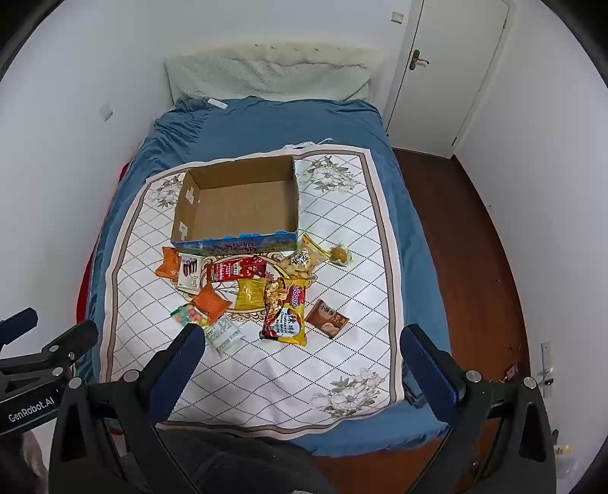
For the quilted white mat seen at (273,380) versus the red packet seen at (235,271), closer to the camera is the quilted white mat.
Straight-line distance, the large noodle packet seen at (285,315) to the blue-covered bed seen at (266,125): 41.6 inches.
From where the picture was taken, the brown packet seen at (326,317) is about 18.5 inches away.
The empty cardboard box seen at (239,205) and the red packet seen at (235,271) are 7.2 inches apart.
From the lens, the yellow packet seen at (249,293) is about 19.8 inches away.
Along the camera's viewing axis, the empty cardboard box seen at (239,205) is 23.5 inches out.
